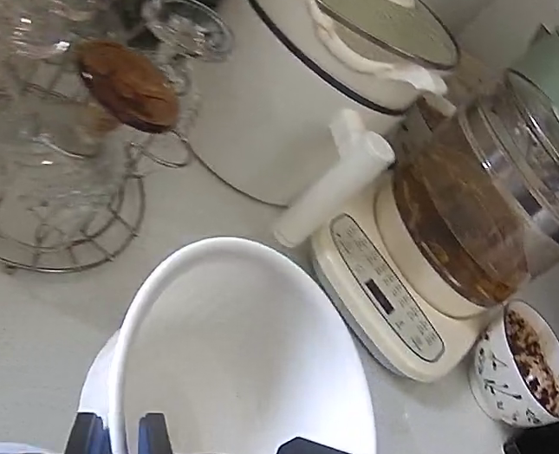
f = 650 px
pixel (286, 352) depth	218 millimeters.
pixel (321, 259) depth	497 millimeters.
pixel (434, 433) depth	513 millimeters.
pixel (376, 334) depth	481 millimeters.
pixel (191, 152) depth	521 millimeters.
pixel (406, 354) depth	483 millimeters.
